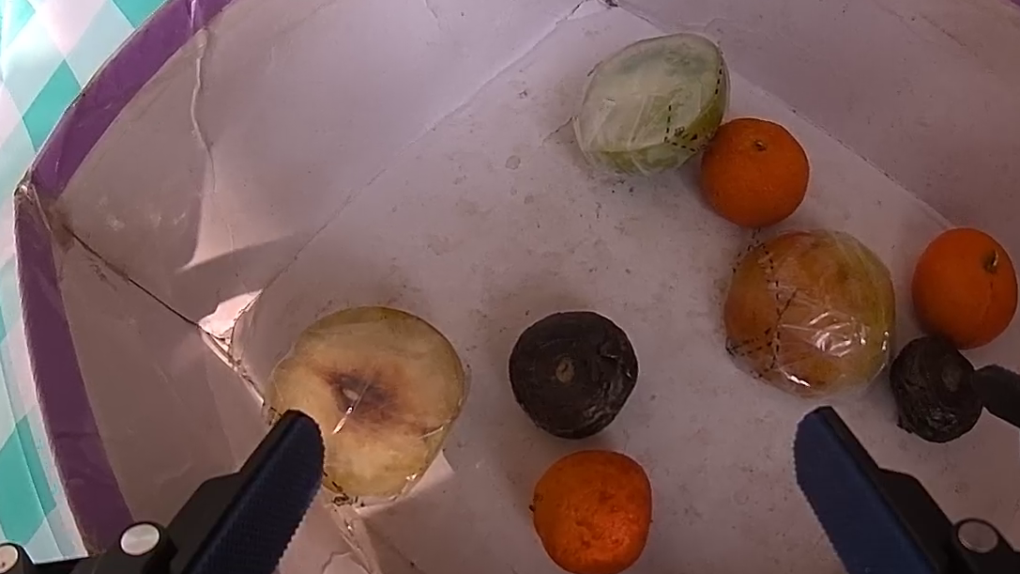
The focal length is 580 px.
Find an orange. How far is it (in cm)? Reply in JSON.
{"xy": [594, 514], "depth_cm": 14.4}
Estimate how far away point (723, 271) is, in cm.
20.5
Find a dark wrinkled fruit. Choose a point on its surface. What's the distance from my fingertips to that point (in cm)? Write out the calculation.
Where the fingertips would meet: at (558, 406), depth ≈ 13.1 cm
Dark wrinkled fruit: at (573, 362), depth ≈ 17.1 cm
Ahead = object depth − fingertip depth = 17.1 − 13.1 = 4.0 cm
Right of the fingertips ≈ 0.4 cm
Down from the fingertips ≈ -0.3 cm
Straight-line distance = √(ahead² + right² + down²) = √(4.0² + 0.4² + (-0.3)²) = 4.0 cm
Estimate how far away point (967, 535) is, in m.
0.06
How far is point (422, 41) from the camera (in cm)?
21.2
